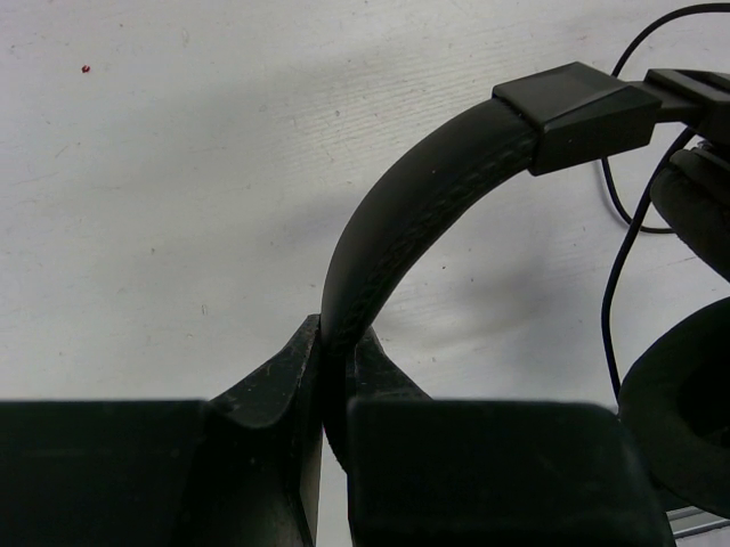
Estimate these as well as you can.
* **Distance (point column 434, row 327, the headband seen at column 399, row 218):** 193 mm
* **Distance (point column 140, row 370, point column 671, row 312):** 338 mm
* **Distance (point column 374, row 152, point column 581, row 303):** 160 mm
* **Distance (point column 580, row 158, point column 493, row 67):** 187 mm
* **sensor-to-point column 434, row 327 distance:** 279 mm
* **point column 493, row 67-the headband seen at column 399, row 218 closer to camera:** the headband seen at column 399, row 218
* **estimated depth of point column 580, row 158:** 89 mm
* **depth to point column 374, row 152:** 255 mm
